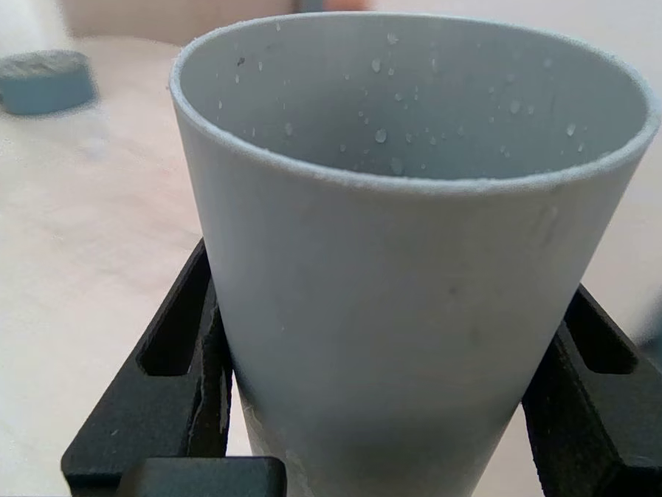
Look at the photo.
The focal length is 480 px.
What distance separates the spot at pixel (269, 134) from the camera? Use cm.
Roughly 11.6 cm.
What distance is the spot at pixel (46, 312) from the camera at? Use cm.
Roughly 35.8 cm.
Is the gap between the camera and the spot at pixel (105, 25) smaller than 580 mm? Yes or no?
No.
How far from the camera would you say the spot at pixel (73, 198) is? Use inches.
Roughly 19.8 in.
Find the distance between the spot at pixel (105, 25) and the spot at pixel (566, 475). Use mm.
Roughly 1259 mm.
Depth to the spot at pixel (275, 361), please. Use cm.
Roughly 8.4 cm.
